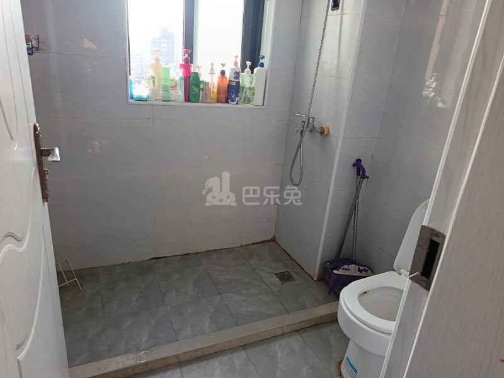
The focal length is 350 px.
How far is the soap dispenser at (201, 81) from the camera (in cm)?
203.8
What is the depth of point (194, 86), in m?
2.00
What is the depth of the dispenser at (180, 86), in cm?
201.8
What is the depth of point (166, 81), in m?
1.93
